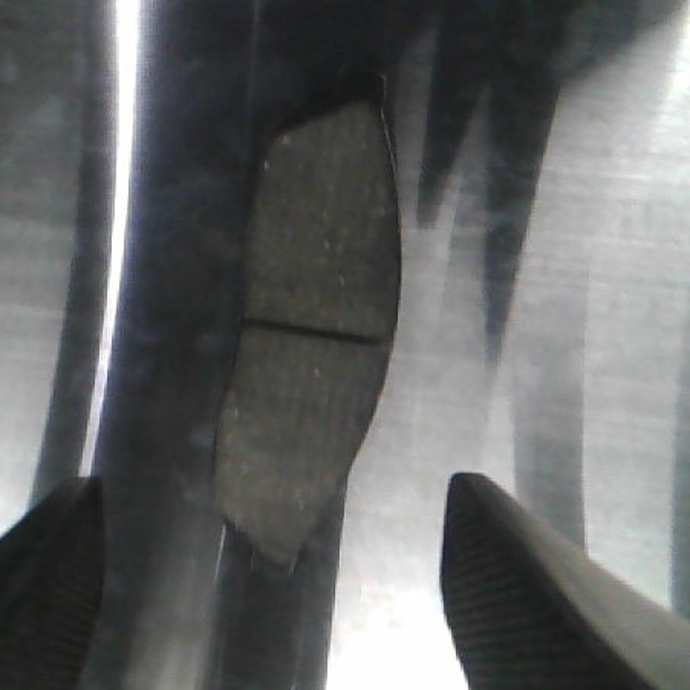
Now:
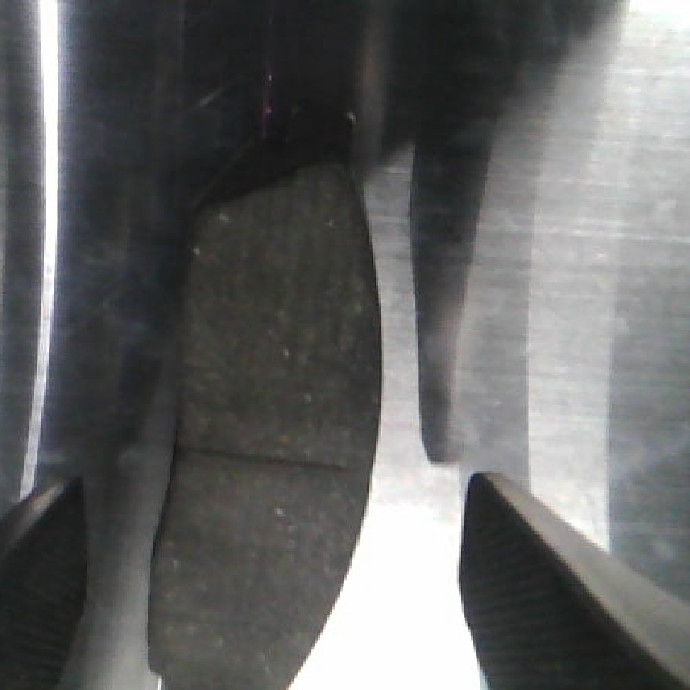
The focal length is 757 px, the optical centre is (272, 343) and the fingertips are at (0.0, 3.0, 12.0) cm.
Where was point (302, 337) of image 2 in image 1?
[339, 232]
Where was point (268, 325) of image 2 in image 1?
[314, 222]
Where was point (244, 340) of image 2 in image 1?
[296, 234]
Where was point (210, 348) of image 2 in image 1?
[271, 239]
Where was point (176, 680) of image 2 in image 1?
[231, 510]
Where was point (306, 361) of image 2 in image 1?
[342, 252]
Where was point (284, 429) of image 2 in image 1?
[323, 305]
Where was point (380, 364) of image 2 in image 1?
[399, 255]
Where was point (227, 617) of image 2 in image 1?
[273, 459]
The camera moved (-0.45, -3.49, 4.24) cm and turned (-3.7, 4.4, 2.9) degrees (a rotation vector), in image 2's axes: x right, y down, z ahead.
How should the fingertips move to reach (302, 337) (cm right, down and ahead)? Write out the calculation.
In image 1: (339, 232)
Lens distortion: small
Corrected for the turn = (339, 232) rotated by (3.7, -4.4, -2.9) degrees = (274, 180)
Parallax in y = 180 - 337 = -157 px
Pixels from centre = 180 - 343 = -163 px
Depth = (focal length · move down - pixels from centre · move ahead) / parallax = (757 · (-3.49) - (-163) · 4.24) / (-157) = (-2641.93 - (-691.12)) / (-157) = -1950.81 / (-157) = 12.4 cm
Right of the camera = (x - centre x) · depth / focal length = (302 - 272) · 12.4 / 757 = 0.5 cm
Down from the camera = (y - centre y) · depth / focal length = (337 - 343) · 12.4 / 757 = -0.1 cm
Offset = (right, down, depth) - fingertips = (0.5, -0.1, 12.4) - (0.0, 3.0, 12.0) = (0.5, -3.1, 0.4) cm
Between the fingers? no
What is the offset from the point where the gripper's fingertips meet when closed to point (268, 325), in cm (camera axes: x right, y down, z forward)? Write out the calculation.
In image 1: (314, 222)
Lens distortion: small
Corrected for the turn = (314, 222) rotated by (3.7, -4.4, -2.9) degrees = (248, 171)
Parallax in y = 171 - 325 = -154 px
Pixels from centre = 171 - 343 = -172 px
Depth = (focal length · move down - pixels from centre · move ahead) / parallax = (757 · (-3.49) - (-172) · 4.24) / (-154) = (-2641.93 - (-729.28)) / (-154) = -1912.65 / (-154) = 12.4 cm
Right of the camera = (x - centre x) · depth / focal length = (268 - 272) · 12.4 / 757 = -0.1 cm
Down from the camera = (y - centre y) · depth / focal length = (325 - 343) · 12.4 / 757 = -0.3 cm
Offset = (right, down, depth) - fingertips = (-0.1, -0.3, 12.4) - (0.0, 3.0, 12.0) = (-0.1, -3.3, 0.4) cm
Between the fingers? no
